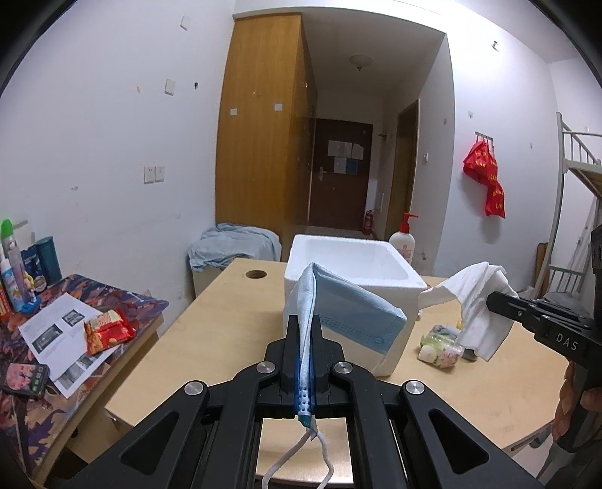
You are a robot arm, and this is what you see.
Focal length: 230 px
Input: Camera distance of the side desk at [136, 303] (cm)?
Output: Roughly 42.3 centimeters.
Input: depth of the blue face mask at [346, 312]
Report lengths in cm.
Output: Roughly 15.0 centimeters.
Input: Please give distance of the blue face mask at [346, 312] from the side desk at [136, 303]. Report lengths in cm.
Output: About 49.4 centimeters.
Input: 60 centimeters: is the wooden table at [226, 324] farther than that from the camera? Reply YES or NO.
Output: NO
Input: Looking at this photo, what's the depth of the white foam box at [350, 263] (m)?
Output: Estimated at 0.411 meters.
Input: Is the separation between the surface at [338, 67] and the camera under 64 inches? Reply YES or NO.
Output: NO
